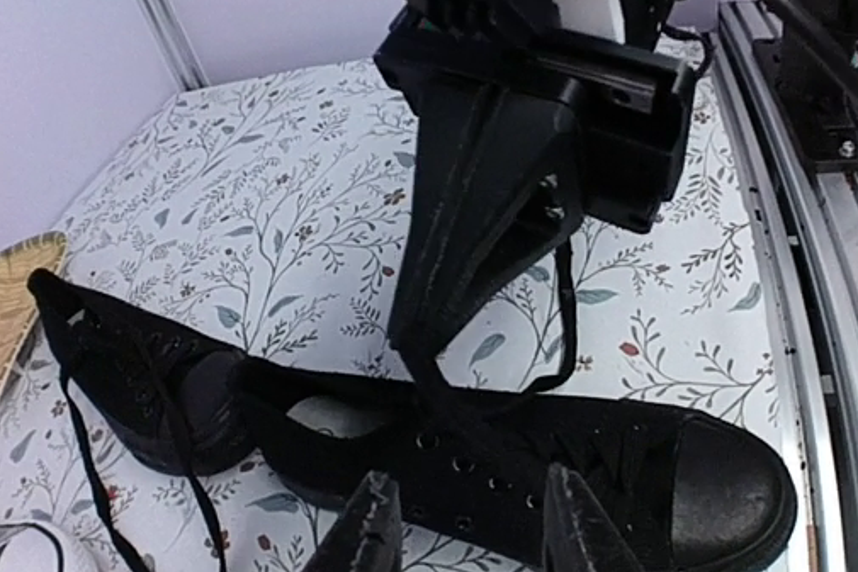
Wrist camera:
**Question:** I want a half-size crop that excludes the dark shoe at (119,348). Which half do I discard, right or left?
**Answer:** Left.

**Question:** Splitting the image down the middle, would the left piece hold more or less of the flowered table cover at (247,219) than the right piece?
**Answer:** More.

**Question:** Would the dark shoe survive a crop that discards everything to the right of the gripper?
**Answer:** Yes.

